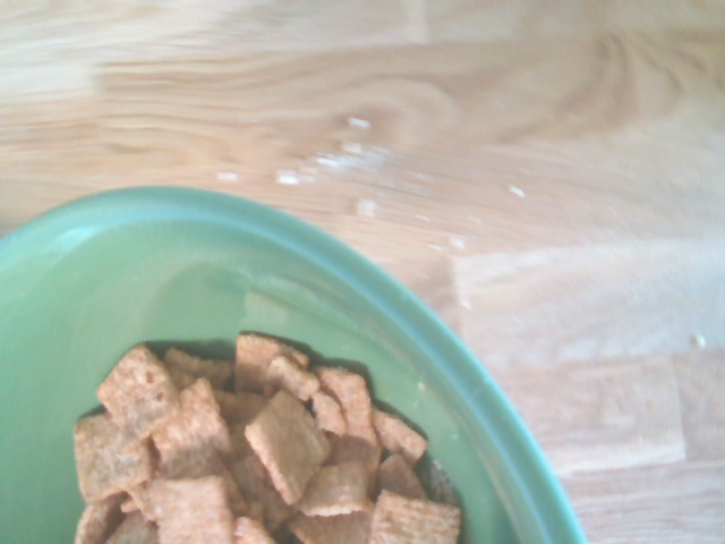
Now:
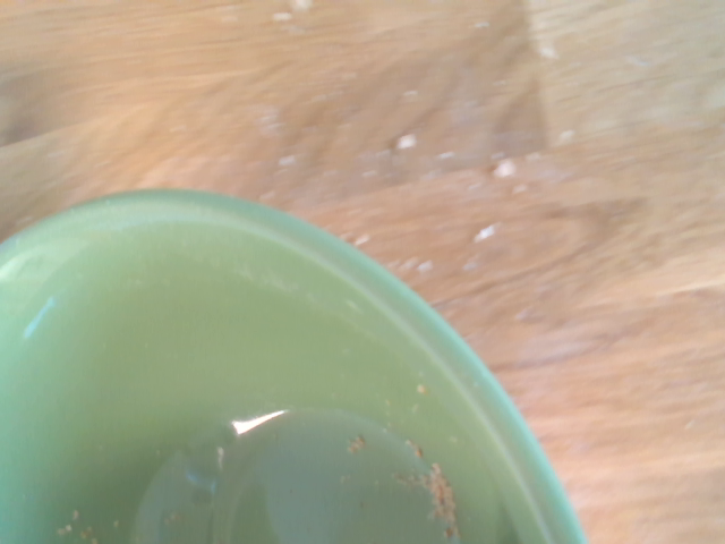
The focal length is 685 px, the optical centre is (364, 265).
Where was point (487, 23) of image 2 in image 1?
[430, 276]
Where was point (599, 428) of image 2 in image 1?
out of view
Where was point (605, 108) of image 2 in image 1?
[499, 348]
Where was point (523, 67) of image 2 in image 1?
[451, 311]
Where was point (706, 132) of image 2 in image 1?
[557, 374]
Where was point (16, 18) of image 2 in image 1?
[36, 191]
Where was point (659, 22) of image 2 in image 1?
[535, 298]
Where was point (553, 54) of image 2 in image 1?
[470, 307]
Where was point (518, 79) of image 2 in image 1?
[447, 319]
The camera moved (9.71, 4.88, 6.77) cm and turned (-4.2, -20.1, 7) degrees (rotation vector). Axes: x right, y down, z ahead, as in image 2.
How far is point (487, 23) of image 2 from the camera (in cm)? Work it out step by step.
Same point in image 1: (430, 276)
Lens distortion: small
Without the rotation = (430, 276) rotated by (4.2, 20.1, -7) degrees = (690, 199)
Shift in x = 690 - 487 = 203 px
Pixels from centre = 690 - 364 = 326 px
Depth = (focal length × move right - pixels from centre × move ahead) / shift = (685 × 9.71 - 326 × 6.77) / 203 = (6651.35 - 2207.02) / 203 = 4444.33 / 203 = 21.9 cm
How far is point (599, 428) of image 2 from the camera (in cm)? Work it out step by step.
Same point in image 1: out of view, so can't triangulate
Estimated depth ≈ 20.3 cm
